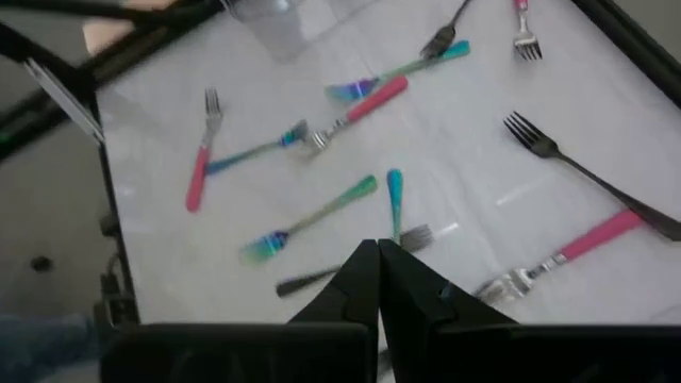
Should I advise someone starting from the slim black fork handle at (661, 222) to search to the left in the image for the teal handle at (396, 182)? yes
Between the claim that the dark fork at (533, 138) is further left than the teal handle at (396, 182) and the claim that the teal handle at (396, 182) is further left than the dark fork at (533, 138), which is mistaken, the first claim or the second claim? the first claim
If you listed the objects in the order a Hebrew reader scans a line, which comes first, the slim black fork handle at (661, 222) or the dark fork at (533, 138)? the slim black fork handle
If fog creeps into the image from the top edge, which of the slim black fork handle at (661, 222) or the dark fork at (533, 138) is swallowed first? the dark fork
